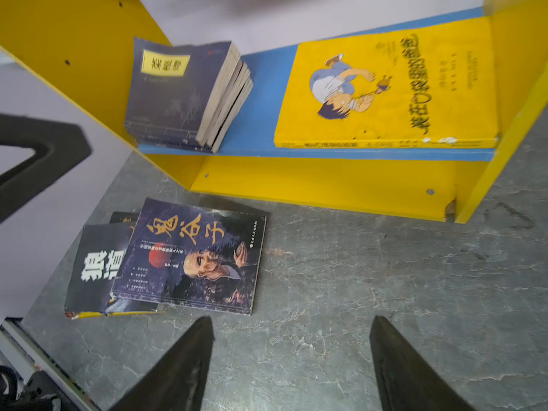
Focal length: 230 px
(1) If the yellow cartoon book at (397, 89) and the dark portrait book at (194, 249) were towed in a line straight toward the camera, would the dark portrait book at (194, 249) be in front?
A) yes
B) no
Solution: B
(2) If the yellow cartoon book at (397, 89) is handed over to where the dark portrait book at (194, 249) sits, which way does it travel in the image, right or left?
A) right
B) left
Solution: B
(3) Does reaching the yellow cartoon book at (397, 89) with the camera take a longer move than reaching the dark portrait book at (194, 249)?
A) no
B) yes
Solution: A
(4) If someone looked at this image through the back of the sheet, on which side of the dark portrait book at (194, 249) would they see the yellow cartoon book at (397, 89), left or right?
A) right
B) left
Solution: B
